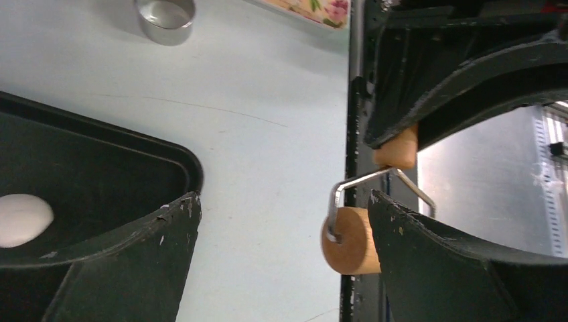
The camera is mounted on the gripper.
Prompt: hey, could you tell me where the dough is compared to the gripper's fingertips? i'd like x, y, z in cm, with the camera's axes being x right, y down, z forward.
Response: [-22.9, 2.7, 10.4]

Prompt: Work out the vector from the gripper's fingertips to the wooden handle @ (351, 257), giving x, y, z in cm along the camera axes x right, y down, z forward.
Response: [4.0, 3.6, 1.6]

